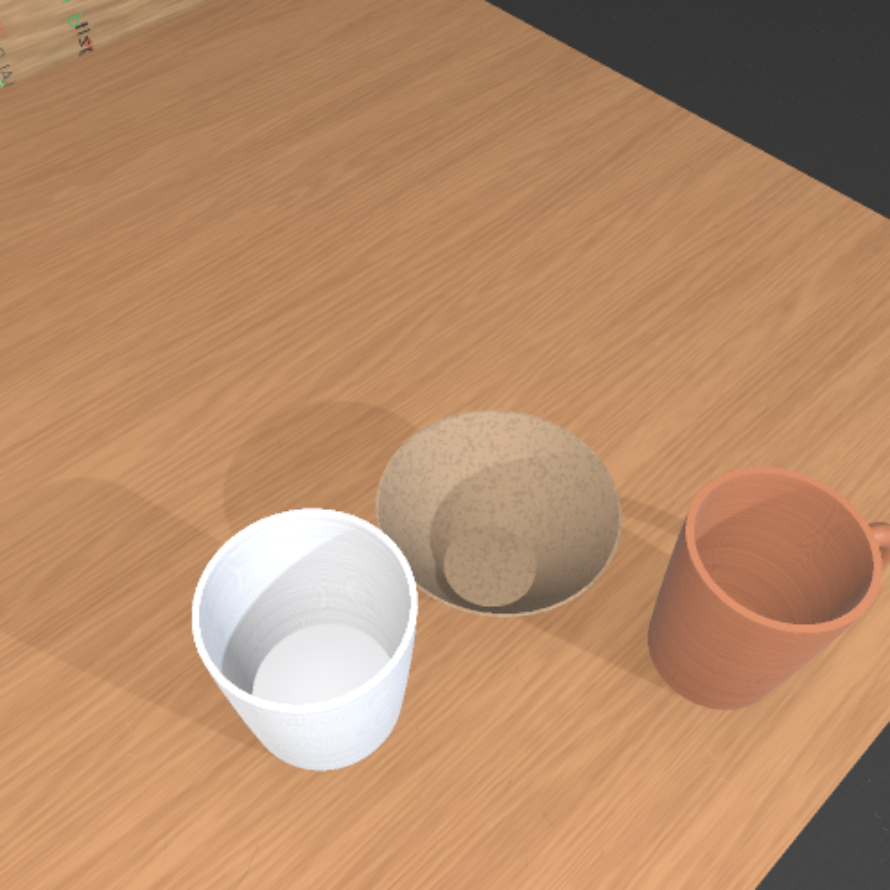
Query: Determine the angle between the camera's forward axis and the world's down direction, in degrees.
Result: 37 degrees.
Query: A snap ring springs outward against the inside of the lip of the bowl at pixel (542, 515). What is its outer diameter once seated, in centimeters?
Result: 10.4cm.
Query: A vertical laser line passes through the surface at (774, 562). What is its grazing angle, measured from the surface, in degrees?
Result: 4 degrees.
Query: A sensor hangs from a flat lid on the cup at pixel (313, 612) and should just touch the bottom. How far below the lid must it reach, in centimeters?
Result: 8.6cm.
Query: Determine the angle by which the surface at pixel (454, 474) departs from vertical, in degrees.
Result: 29 degrees.
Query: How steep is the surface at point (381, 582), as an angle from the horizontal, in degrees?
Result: 86 degrees.
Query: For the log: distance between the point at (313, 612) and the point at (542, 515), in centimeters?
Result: 11.9cm.
